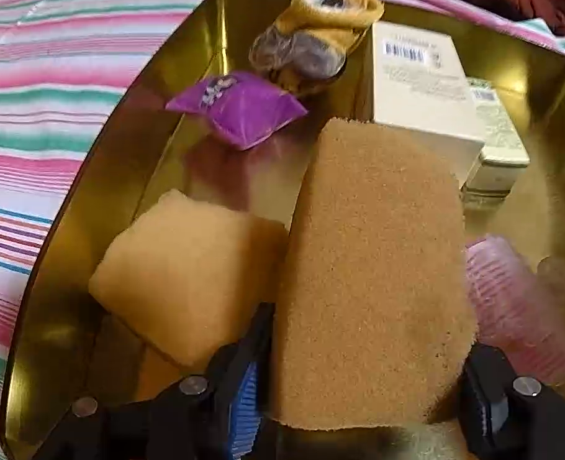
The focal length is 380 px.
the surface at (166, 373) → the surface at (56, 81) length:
0.24m.
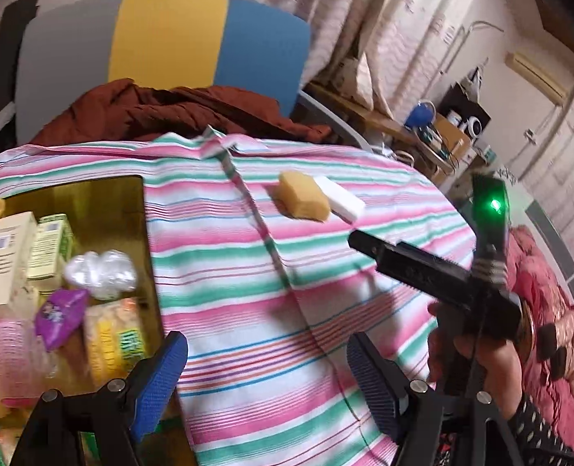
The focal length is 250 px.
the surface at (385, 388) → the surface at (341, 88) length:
1.40m.
